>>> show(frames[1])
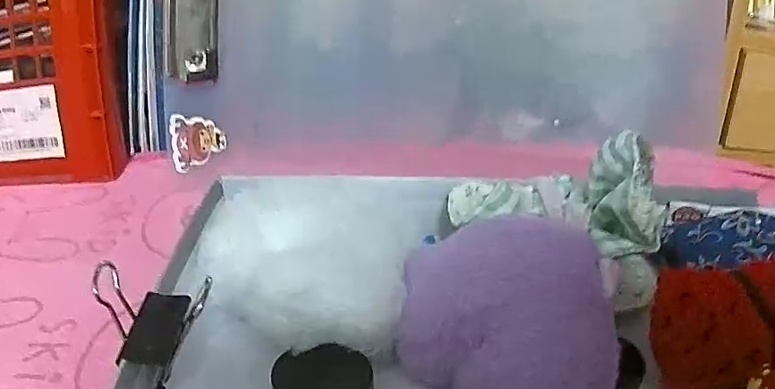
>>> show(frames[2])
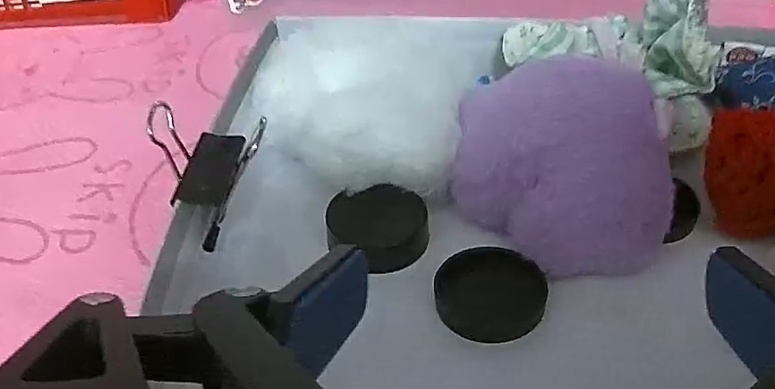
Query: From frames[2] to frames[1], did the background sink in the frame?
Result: Yes
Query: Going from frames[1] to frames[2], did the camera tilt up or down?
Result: Down
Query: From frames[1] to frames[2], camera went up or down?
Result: Down
